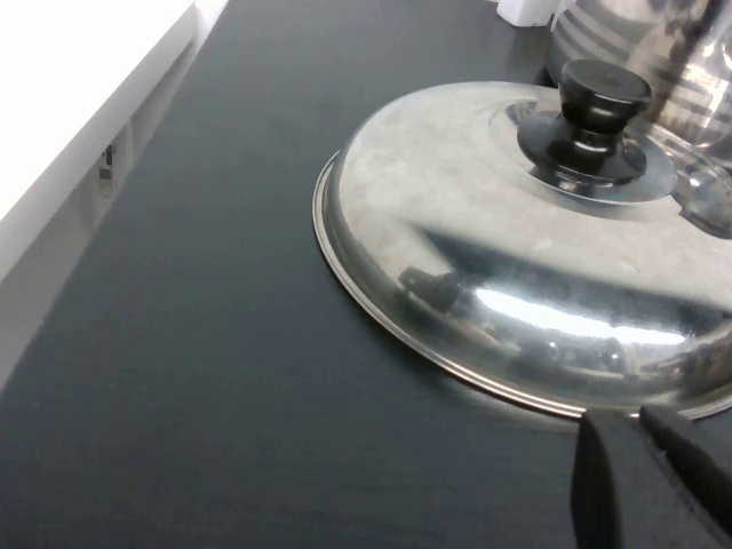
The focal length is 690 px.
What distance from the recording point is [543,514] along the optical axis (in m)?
0.206

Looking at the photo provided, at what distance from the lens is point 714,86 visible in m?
0.405

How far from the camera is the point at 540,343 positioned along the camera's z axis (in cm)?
24.1

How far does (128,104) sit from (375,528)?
1.143 ft

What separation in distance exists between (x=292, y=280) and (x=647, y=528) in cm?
20.1

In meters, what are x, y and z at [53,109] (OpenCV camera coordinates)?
(-0.174, -0.099, 0.393)

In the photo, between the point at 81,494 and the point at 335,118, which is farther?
the point at 335,118

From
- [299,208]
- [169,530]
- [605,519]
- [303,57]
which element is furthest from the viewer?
[303,57]

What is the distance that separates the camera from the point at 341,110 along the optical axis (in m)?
0.388

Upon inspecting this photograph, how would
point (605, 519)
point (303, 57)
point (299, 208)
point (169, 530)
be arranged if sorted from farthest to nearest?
1. point (303, 57)
2. point (299, 208)
3. point (169, 530)
4. point (605, 519)

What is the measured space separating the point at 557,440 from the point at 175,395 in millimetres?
125

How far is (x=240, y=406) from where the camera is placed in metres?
0.218

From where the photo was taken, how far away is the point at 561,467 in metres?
0.222

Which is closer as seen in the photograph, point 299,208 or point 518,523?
point 518,523

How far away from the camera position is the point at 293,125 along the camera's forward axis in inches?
14.39

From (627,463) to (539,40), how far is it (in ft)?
1.629

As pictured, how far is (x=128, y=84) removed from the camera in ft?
1.459

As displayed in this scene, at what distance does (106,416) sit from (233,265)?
8.2 centimetres

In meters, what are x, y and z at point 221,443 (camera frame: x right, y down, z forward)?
(-0.042, 0.048, 0.207)

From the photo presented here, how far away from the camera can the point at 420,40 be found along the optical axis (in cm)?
49.1

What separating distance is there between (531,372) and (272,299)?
3.84 inches

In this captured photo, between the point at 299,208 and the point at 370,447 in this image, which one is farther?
the point at 299,208

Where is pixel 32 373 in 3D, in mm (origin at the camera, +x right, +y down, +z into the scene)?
(-102, 28, 215)
